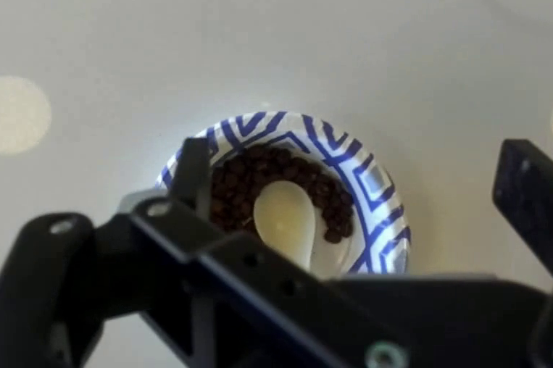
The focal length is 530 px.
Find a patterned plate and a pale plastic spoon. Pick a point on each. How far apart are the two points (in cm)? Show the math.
Patterned plate: pixel (372, 251), depth ~ 30.8 cm
Pale plastic spoon: pixel (285, 213), depth ~ 32.8 cm
Gap in the image plane ~ 5.2 cm
Depth gap = 32.8 - 30.8 = 2.0 cm
Total distance = sqrt(gap in the image plane**2 + depth gap**2) = sqrt(5.2**2 + 2.0**2) = 5.6 cm
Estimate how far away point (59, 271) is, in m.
0.09
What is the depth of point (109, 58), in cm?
33.3
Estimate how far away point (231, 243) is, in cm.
9.6
